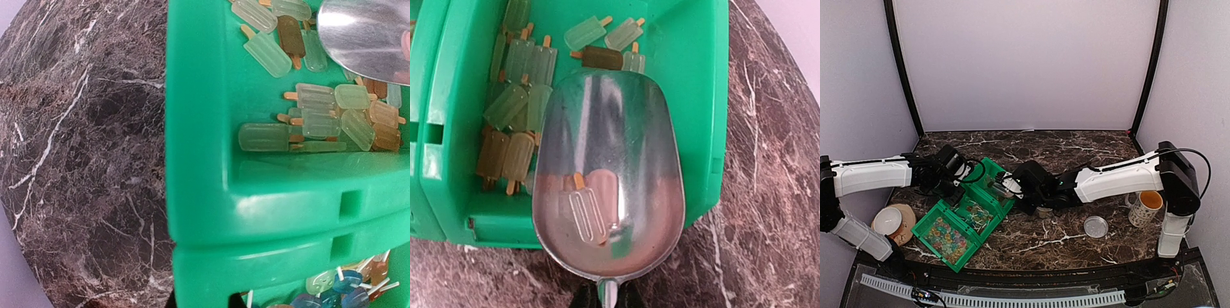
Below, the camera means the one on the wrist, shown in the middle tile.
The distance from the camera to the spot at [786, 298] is 24.7cm.
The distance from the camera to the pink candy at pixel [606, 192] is 10.6cm.
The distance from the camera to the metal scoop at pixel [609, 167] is 11.0cm.
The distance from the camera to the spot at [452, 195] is 8.9cm.
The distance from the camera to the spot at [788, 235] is 27.0cm.
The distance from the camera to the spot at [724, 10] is 12.0cm.
